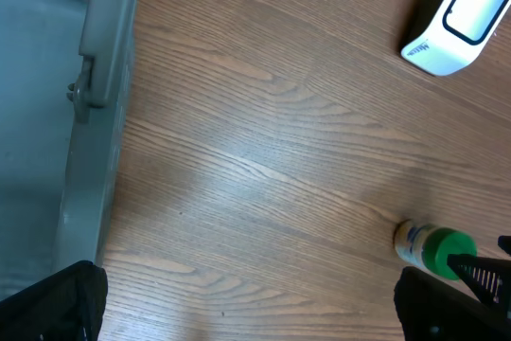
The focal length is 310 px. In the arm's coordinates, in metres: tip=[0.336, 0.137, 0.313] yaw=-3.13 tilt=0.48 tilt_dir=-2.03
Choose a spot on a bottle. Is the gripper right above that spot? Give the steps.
Bottle: at (427, 242)
Where the gripper would land: (191, 190)
Gap right in the picture ≈ 0.314 m
Gap up in the picture ≈ -0.072 m
Picture right, in the arm's axes = (cos(yaw), sin(yaw)) = (cos(-3.13), sin(-3.13)) = (-1.000, -0.012)
Picture up, in the arm's axes = (-sin(yaw), cos(yaw)) = (0.012, -1.000)
Move = gap right × picture right + gap up × picture up = 0.314 × (-1.000, -0.012) + (-0.072) × (0.012, -1.000) = (-0.315, 0.068) m
New position = tip + move = (0.336, 0.137) + (-0.315, 0.068) = (0.021, 0.205) m
Distance to move = √((-0.315)² + 0.068²) = 0.322 m
Lined up (within 0.02 m)? 0.322 ≥ 0.02, so no
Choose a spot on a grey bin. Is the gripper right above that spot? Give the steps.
Grey bin: at (33, 142)
Where the gripper would land: (191, 190)
Gap right in the picture ≈ -0.184 m
Gap up in the picture ≈ 0.059 m
Picture right, in the arm's axes = (cos(yaw), sin(yaw)) = (cos(-3.13), sin(-3.13)) = (-1.000, -0.012)
Picture up, in the arm's axes = (-sin(yaw), cos(yaw)) = (0.012, -1.000)
Move = gap right × picture right + gap up × picture up = -0.184 × (-1.000, -0.012) + 0.059 × (0.012, -1.000) = (0.185, -0.057) m
New position = tip + move = (0.336, 0.137) + (0.185, -0.057) = (0.521, 0.080) m
Distance to move = √(0.185² + (-0.057)²) = 0.194 m
Lined up (within 0.02 m)? 0.194 ≥ 0.02, so no
